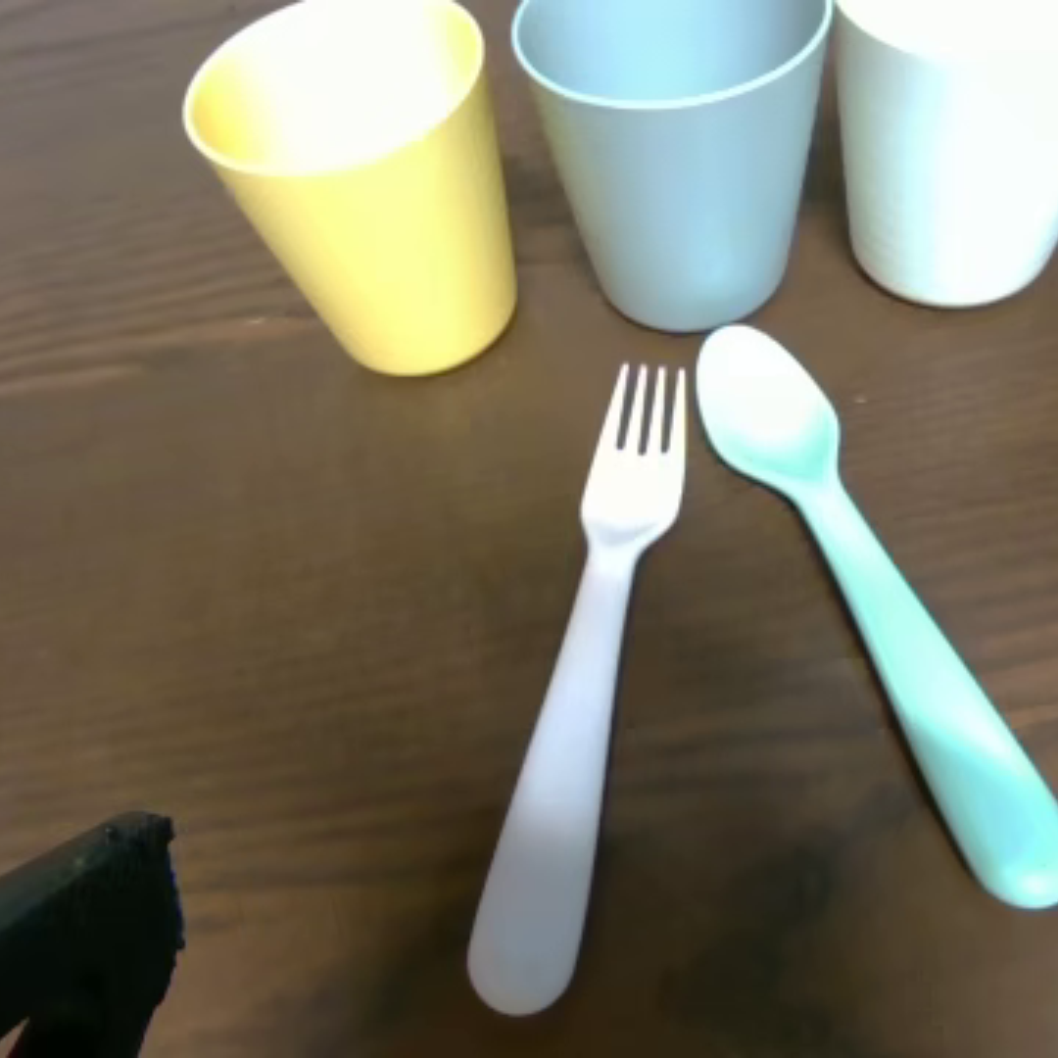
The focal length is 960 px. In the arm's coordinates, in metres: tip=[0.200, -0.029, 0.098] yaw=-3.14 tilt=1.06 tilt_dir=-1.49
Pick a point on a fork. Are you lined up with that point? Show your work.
Fork: pixel (530, 921)
Spot straight below the gripper: (683, 1017)
Gap right in the picture ≈ -0.031 m
Gap up in the picture ≈ 0.017 m
Picture right, in the arm's axes = (cos(yaw), sin(yaw)) = (cos(-3.14), sin(-3.14)) = (-1.000, -0.002)
Picture up, in the arm's axes = (-sin(yaw), cos(yaw)) = (0.002, -1.000)
Move = gap right · picture right + gap up · picture up = -0.031 · (-1.000, -0.002) + 0.017 · (0.002, -1.000) = (0.031, -0.017) m
New position = tip + move = (0.200, -0.029) + (0.031, -0.017) = (0.231, -0.046) m
Distance to move = √(0.031² + (-0.017)²) = 0.035 m
Lined up (within 0.02 m)? 0.035 ≥ 0.02, so no
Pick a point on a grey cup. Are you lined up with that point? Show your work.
Grey cup: pixel (686, 151)
Spot straight below the gripper: (683, 1017)
Gap right in the picture ≈ 0.010 m
Gap up in the picture ≈ 0.172 m
Picture right, in the arm's axes = (cos(yaw), sin(yaw)) = (cos(-3.14), sin(-3.14)) = (-1.000, -0.002)
Picture up, in the arm's axes = (-sin(yaw), cos(yaw)) = (0.002, -1.000)
Move = gap right · picture right + gap up · picture up = 0.010 · (-1.000, -0.002) + 0.172 · (0.002, -1.000) = (-0.010, -0.172) m
New position = tip + move = (0.200, -0.029) + (-0.010, -0.172) = (0.190, -0.201) m
Distance to move = √((-0.010)² + (-0.172)²) = 0.172 m
Lined up (within 0.02 m)? 0.172 ≥ 0.02, so no
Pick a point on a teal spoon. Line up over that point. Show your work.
Teal spoon: pixel (771, 421)
Spot straight below the gripper: (683, 1017)
Gap right in the picture ≈ 0.027 m
Gap up in the picture ≈ 0.141 m
Picture right, in the arm's axes = (cos(yaw), sin(yaw)) = (cos(-3.14), sin(-3.14)) = (-1.000, -0.002)
Picture up, in the arm's axes = (-sin(yaw), cos(yaw)) = (0.002, -1.000)
Move = gap right · picture right + gap up · picture up = 0.027 · (-1.000, -0.002) + 0.141 · (0.002, -1.000) = (-0.027, -0.141) m
New position = tip + move = (0.200, -0.029) + (-0.027, -0.141) = (0.173, -0.170) m
Distance to move = √((-0.027)² + (-0.141)²) = 0.144 m
Already lined up (within 0.02 m)? 0.144 ≥ 0.02, so no
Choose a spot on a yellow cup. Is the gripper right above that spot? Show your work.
Yellow cup: pixel (339, 119)
Spot straight below the gripper: (683, 1017)
Gap right in the picture ≈ -0.088 m
Gap up in the picture ≈ 0.220 m
Picture right, in the arm's axes = (cos(yaw), sin(yaw)) = (cos(-3.14), sin(-3.14)) = (-1.000, -0.002)
Picture up, in the arm's axes = (-sin(yaw), cos(yaw)) = (0.002, -1.000)
Move = gap right · picture right + gap up · picture up = -0.088 · (-1.000, -0.002) + 0.220 · (0.002, -1.000) = (0.088, -0.220) m
New position = tip + move = (0.200, -0.029) + (0.088, -0.220) = (0.288, -0.249) m
Distance to move = √(0.088² + (-0.220)²) = 0.237 m
Lined up (within 0.02 m)? 0.237 ≥ 0.02, so no
